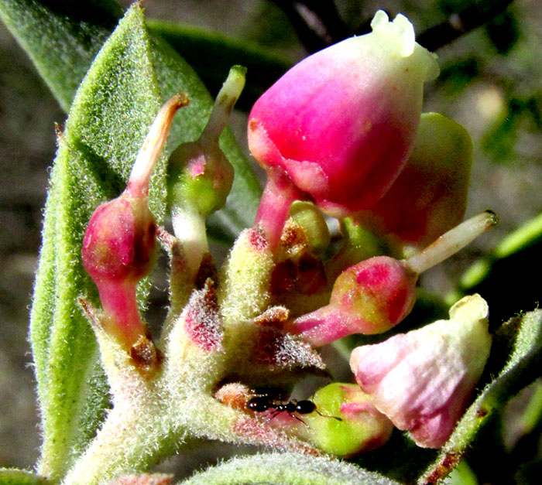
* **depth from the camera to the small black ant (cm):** 3.6
